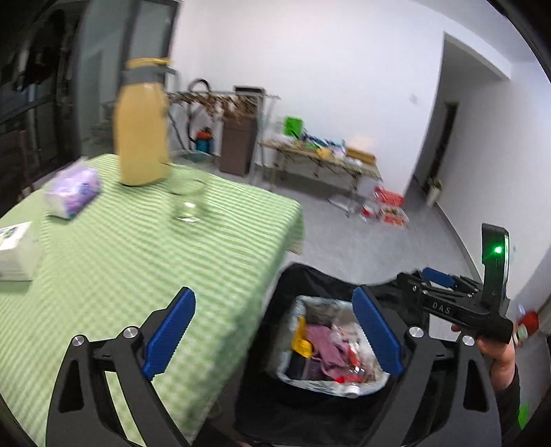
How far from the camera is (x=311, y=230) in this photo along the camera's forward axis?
167.4cm

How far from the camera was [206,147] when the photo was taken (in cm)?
240.8

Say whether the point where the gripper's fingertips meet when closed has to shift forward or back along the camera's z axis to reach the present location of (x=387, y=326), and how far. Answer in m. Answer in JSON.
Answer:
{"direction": "back", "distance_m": 0.056}

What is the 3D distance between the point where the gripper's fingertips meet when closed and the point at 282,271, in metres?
0.491

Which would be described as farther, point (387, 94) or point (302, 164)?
point (302, 164)

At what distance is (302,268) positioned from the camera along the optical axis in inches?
24.34

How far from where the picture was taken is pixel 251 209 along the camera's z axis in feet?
1.330

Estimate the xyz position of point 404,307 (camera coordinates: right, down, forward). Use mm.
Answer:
(371, 218, 491)

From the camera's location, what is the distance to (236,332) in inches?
8.65

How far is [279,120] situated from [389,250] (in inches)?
68.65

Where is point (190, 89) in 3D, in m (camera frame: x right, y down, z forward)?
(-1.082, -1.869, 2.177)

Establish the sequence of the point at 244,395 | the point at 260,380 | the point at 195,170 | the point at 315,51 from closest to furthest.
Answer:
1. the point at 195,170
2. the point at 244,395
3. the point at 260,380
4. the point at 315,51

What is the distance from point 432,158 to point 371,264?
10.708 feet

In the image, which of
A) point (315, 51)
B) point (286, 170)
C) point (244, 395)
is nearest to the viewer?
point (244, 395)

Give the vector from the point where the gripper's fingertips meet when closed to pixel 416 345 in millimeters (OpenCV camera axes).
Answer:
(54, 8, -73)

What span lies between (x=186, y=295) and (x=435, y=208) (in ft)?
12.429

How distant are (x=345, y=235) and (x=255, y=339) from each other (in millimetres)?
1357

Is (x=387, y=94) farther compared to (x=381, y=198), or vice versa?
(x=381, y=198)

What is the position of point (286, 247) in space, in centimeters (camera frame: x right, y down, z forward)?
(2.3, 3.0, 38.7)

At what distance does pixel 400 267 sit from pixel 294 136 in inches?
64.06

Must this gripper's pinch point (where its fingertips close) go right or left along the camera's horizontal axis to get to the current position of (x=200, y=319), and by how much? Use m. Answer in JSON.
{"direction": "left", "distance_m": 0.079}

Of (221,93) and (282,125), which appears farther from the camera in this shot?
(282,125)

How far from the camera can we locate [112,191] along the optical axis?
38.8cm

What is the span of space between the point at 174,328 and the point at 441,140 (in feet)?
14.937

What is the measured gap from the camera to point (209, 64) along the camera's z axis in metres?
1.943

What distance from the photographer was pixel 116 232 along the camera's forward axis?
0.287m

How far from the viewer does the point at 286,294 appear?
23.83 inches
